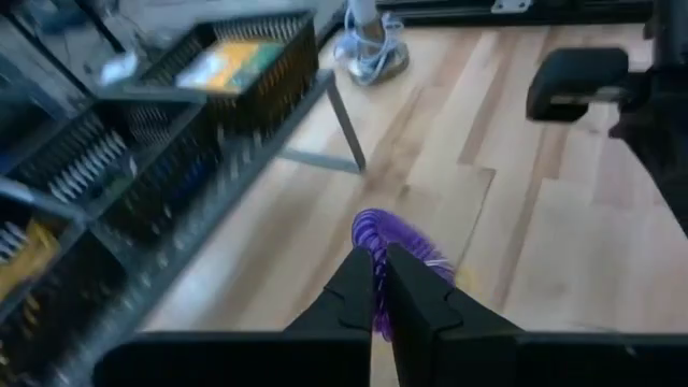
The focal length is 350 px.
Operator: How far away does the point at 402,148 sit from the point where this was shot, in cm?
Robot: 42 cm.
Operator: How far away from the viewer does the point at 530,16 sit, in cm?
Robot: 49 cm.
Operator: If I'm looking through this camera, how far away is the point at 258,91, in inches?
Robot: 10 in.
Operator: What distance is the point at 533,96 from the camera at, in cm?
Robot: 22 cm.
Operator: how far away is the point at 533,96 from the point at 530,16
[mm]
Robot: 367 mm.
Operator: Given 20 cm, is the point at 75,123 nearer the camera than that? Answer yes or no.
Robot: No.
